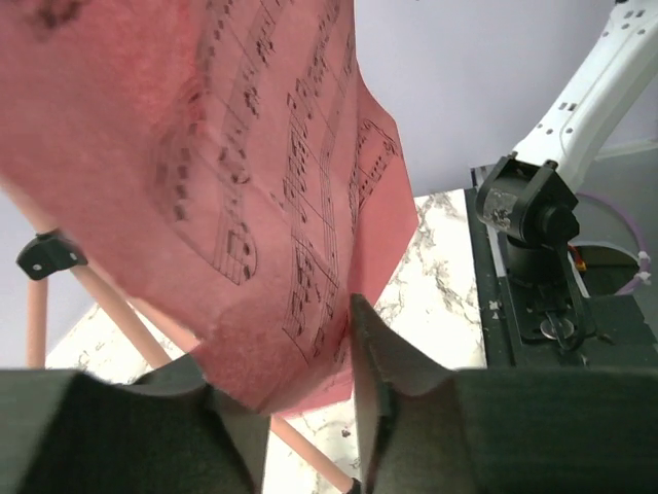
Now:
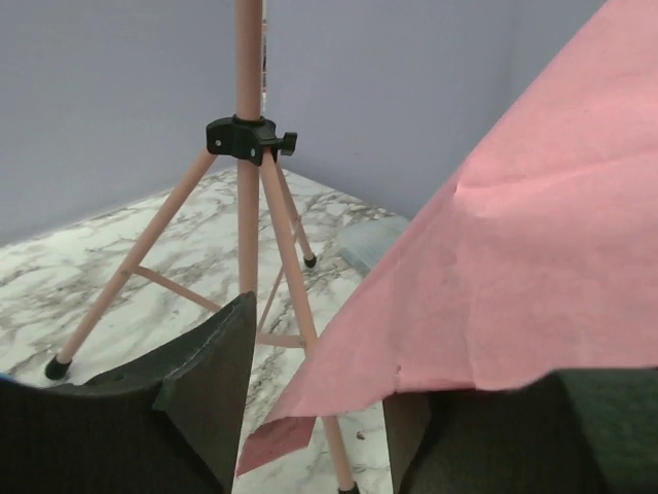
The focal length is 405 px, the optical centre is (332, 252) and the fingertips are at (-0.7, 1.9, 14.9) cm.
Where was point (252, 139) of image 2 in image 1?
[64, 246]
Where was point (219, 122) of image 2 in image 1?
[26, 249]
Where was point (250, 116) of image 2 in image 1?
[49, 228]
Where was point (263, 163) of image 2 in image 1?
[89, 260]
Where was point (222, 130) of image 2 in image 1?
[33, 253]
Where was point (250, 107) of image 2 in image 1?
[45, 219]
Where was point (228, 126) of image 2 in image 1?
[36, 246]
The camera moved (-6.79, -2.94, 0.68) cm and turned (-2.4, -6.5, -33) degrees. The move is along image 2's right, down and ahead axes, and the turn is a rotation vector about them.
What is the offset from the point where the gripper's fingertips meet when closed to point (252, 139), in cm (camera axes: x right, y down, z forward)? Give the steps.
In image 1: (64, 246)
Lens distortion: small
Without the rotation = (64, 246) rotated by (2.4, 6.5, 33) degrees = (169, 106)
Disparity in x = 169 − 252 = -83 px
Pixels from centre = 169 − 332 = -163 px
Depth = (focal length × move right − pixels from centre × move ahead) / disparity = (405 × (-6.79) − (-163) × 0.68) / (-83) = (-2749.95 − (-110.84)) / (-83) = -2639.11 / (-83) = 31.8 cm
Right of the camera = (x − centre x) × depth / focal length = (252 − 332) × 31.8 / 405 = -6.3 cm
Down from the camera = (y − centre y) × depth / focal length = (139 − 252) × 31.8 / 405 = -8.9 cm
Offset = (right, down, depth) − fingertips = (-6.3, -8.9, 31.8) − (-0.7, 1.9, 14.9) = (-5.6, -10.8, 16.9) cm
Would closing now pinch that exact spot? no
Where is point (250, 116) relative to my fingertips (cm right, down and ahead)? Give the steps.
In image 1: (49, 228)
Lens distortion: small
Without the rotation = (49, 228) rotated by (2.4, 6.5, 33) degrees = (167, 84)
Disparity in x = 167 − 250 = -83 px
Pixels from centre = 167 − 332 = -165 px
Depth = (focal length × move right − pixels from centre × move ahead) / disparity = (405 × (-6.79) − (-165) × 0.68) / (-83) = (-2749.95 − (-112.2)) / (-83) = -2637.75 / (-83) = 31.8 cm
Right of the camera = (x − centre x) × depth / focal length = (250 − 332) × 31.8 / 405 = -6.4 cm
Down from the camera = (y − centre y) × depth / focal length = (116 − 252) × 31.8 / 405 = -10.7 cm
Offset = (right, down, depth) − fingertips = (-6.4, -10.7, 31.8) − (-0.7, 1.9, 14.9) = (-5.7, -12.6, 16.9) cm
Would closing now pinch that exact spot? no
